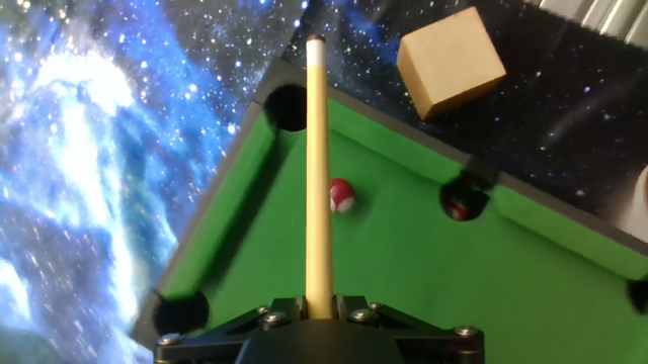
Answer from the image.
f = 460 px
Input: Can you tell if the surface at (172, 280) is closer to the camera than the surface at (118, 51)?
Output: Yes
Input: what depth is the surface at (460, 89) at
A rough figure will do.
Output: In this image, the depth of the surface at (460, 89) is roughly 34 cm.
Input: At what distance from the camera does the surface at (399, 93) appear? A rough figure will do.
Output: The surface at (399, 93) appears at a camera distance of 40 cm.
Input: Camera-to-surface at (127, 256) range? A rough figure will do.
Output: The distance between the lens and the surface at (127, 256) is 40 cm.
